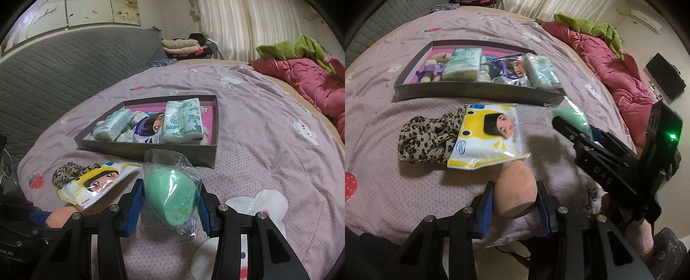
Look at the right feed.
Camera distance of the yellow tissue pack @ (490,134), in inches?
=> 5.3 in
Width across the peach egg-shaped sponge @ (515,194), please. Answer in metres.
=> 0.035 m
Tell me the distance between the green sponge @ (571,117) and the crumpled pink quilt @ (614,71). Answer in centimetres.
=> 79.7 cm
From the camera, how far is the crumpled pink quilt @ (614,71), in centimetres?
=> 53.4 cm
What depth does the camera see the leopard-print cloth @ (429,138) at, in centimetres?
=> 11.0 cm
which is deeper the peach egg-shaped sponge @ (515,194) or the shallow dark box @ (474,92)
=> The shallow dark box
